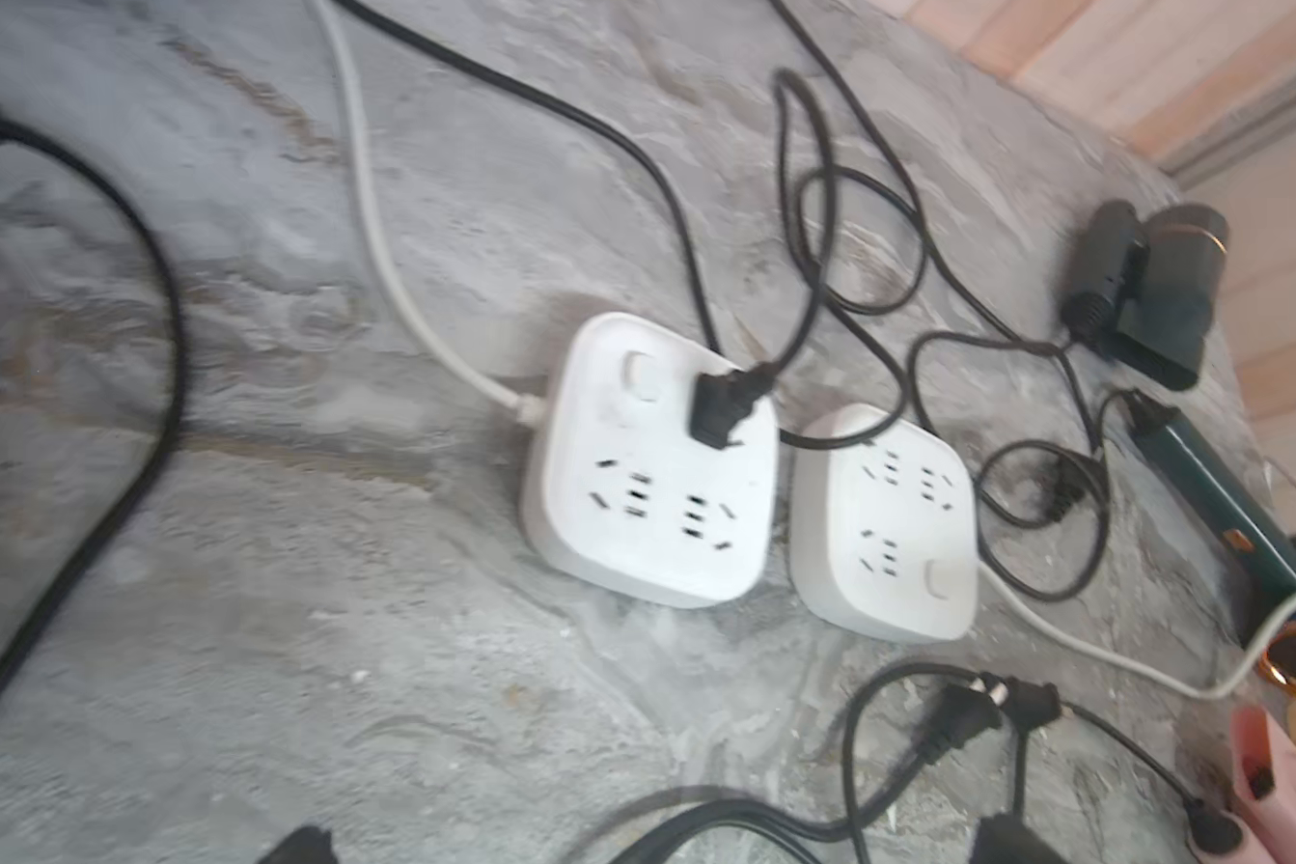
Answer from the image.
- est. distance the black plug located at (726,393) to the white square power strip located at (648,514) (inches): 2.0
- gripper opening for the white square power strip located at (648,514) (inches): 3.8
